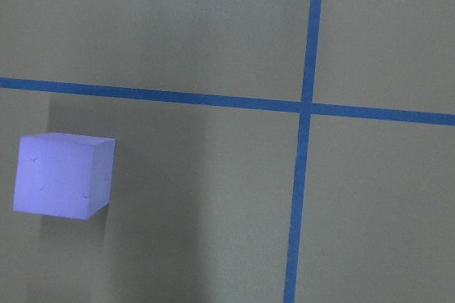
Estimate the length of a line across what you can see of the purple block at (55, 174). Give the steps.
Physical span: about 8.0 cm
Endpoints: (17, 170), (110, 180)
Apparent span = sqrt((110 - 17)^2 + (180 - 170)^2) = 94 px
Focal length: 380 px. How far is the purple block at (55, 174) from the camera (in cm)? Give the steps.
Distance from the camera = focal length * physical span / apparent span = 380 * 8.0 / 94 = 32.3 cm
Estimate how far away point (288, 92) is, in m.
0.349
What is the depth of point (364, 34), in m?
0.346
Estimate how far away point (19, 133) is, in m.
0.365
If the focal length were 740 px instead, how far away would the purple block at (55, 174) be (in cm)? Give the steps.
Distance from the camera = focal length * physical span / apparent span = 740 * 8.0 / 94 = 63.0 cm
